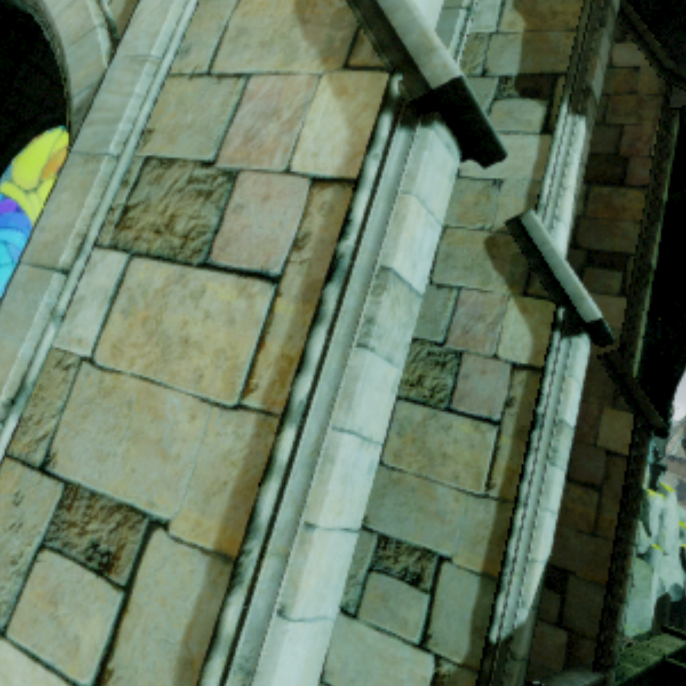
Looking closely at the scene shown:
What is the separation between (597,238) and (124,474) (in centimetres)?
1143

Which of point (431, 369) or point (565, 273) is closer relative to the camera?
point (565, 273)

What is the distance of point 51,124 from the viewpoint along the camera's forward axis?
8627 mm

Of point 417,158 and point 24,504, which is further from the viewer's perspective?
point 24,504

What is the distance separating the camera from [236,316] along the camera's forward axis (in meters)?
3.99

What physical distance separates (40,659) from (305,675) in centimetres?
134

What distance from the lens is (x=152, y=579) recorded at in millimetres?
3794

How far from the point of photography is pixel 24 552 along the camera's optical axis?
421cm

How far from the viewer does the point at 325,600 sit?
3812 millimetres

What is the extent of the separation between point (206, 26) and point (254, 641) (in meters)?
3.75

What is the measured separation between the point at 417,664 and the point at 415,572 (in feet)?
2.42

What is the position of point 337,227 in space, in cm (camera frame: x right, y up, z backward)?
(-3, 63, -384)

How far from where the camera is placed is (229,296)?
4.05 metres

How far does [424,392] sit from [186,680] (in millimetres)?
4783

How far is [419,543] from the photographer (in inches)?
301

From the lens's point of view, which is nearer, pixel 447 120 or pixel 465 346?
pixel 447 120

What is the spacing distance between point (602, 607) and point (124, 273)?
10.3 meters

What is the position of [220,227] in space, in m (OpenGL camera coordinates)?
(-0.72, 0.69, -4.21)

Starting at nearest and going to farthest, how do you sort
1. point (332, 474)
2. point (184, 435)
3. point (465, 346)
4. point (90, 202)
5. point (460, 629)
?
point (332, 474), point (184, 435), point (90, 202), point (460, 629), point (465, 346)

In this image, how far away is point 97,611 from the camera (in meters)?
3.89

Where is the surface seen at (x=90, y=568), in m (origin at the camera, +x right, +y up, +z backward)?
(-1.29, -1.10, -3.98)

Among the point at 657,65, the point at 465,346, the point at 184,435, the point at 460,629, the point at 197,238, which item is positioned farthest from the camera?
the point at 657,65

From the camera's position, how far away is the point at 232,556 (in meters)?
3.63
